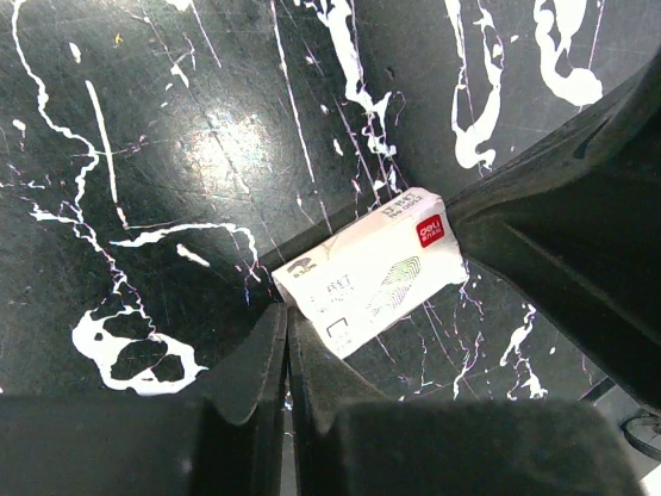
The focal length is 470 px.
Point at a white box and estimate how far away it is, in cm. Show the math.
Location: (361, 280)
Endpoints: (307, 316), (449, 229)
Size in pixels = √((449 − 307)² + (316 − 229)²) = 167 px
Real size ≈ 5.1 cm
Depth = focal length × real size ÷ size in pixels = 470 × 5.1 ÷ 167 = 14.4 cm
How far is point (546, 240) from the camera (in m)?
0.109
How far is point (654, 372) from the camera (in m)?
0.099
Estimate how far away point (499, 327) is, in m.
0.200
